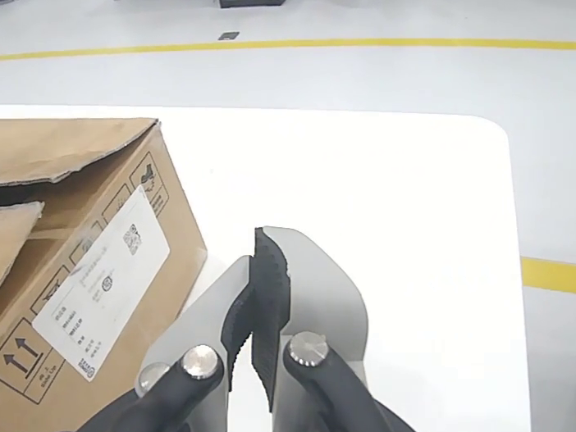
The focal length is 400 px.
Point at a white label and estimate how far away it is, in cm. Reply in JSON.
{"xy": [82, 320], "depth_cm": 26.1}
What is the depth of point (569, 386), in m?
0.835
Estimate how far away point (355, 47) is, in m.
1.968
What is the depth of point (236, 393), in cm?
32.7
